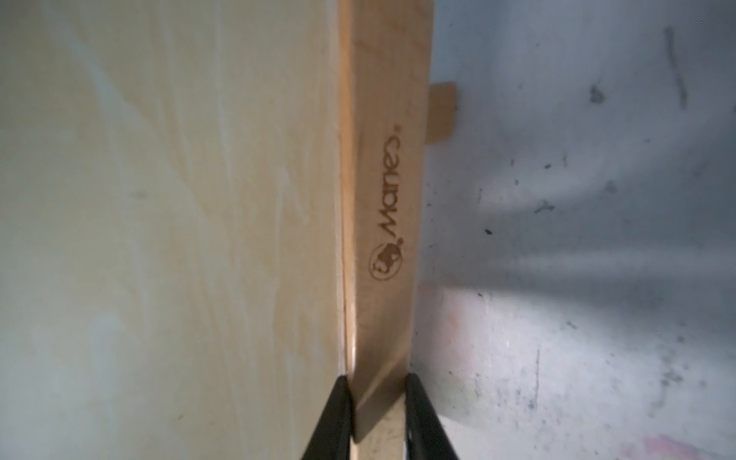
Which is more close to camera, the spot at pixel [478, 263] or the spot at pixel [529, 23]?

The spot at pixel [529, 23]

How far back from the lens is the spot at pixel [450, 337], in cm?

12.4 cm

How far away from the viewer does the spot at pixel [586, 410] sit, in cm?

9.4 cm

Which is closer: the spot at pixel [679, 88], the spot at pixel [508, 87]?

The spot at pixel [679, 88]

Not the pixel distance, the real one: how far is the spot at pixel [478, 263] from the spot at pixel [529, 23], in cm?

7.6 cm

